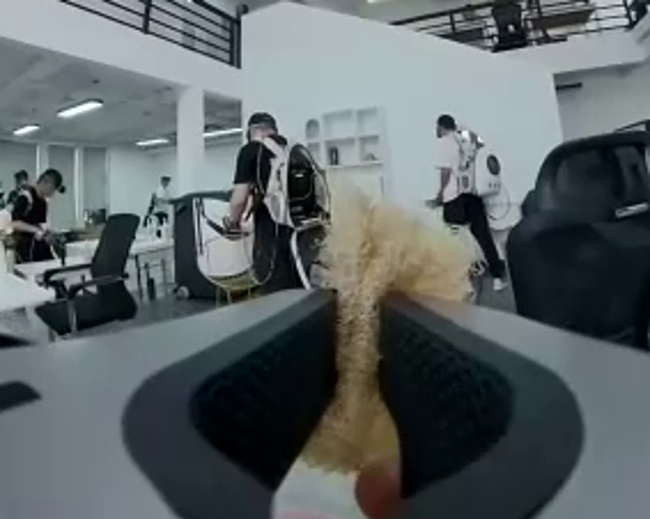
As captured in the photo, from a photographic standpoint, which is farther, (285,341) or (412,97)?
(412,97)

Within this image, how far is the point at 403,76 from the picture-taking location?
10.582 ft

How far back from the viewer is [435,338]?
3.48 inches

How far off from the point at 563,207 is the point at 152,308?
3417 millimetres

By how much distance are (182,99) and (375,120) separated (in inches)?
88.49

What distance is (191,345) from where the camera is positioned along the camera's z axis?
8.0cm

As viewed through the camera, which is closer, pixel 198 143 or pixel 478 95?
pixel 478 95

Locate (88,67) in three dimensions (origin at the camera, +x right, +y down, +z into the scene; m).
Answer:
(-2.350, -1.606, 2.648)

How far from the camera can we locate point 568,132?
3925mm

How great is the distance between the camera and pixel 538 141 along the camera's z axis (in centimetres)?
293.4

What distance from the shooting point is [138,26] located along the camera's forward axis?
2.898 m

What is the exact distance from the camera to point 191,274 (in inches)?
136.67

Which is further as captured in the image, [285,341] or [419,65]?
[419,65]

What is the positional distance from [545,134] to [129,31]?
4.334 m

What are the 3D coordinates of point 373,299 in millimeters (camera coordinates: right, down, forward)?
(15, 13, 115)

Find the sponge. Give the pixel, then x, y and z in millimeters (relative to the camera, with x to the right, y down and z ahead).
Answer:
[357, 265], at (10, 2, 115)

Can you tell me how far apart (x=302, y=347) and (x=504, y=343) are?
0.173ft

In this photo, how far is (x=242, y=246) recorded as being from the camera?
11.280ft
